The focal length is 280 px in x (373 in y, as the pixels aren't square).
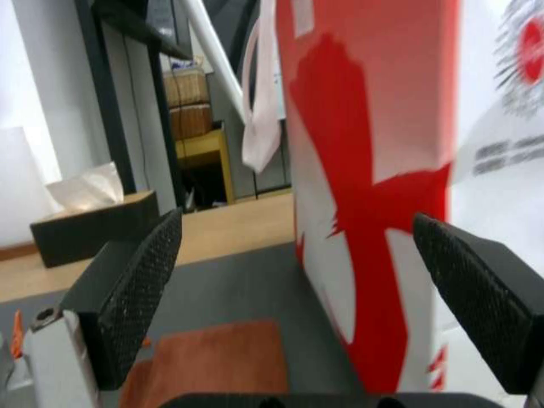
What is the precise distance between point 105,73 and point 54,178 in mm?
259

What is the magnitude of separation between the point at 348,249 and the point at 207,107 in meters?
2.309

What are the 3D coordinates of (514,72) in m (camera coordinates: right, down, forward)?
(0.104, -0.042, 0.118)

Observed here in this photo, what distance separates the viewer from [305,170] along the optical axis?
10.20 inches

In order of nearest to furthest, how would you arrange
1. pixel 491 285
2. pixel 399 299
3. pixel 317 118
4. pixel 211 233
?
pixel 491 285, pixel 399 299, pixel 317 118, pixel 211 233

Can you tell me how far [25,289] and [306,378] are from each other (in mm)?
573

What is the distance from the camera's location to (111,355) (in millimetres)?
70

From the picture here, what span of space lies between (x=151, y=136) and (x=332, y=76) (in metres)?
1.093

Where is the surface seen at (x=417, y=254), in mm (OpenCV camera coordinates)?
(74, 20, 142)

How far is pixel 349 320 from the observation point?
0.737 feet

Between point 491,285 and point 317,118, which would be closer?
point 491,285

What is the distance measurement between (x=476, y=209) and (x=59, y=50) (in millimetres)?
969

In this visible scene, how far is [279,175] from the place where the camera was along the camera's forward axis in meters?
2.846

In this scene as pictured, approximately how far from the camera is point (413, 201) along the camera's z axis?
0.140 m

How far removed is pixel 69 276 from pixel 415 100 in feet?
2.100

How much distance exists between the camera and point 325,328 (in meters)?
0.307

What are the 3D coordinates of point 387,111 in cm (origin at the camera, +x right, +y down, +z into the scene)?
(6.0, -3.7, 14.6)

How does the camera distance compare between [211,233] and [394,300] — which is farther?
[211,233]

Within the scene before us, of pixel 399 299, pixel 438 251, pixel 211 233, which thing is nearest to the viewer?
pixel 438 251

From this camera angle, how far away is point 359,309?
0.207 metres

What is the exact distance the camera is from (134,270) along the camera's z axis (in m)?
0.082

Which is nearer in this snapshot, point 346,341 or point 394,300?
point 394,300

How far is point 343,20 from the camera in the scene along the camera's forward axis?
164mm
